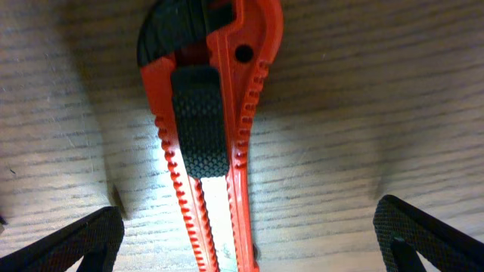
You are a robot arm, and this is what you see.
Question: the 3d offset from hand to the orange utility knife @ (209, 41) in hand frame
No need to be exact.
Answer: Left: 0 inches, then up: 3 inches, then back: 0 inches

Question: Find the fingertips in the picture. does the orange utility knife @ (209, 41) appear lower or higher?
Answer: Higher

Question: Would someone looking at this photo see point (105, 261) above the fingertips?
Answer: No

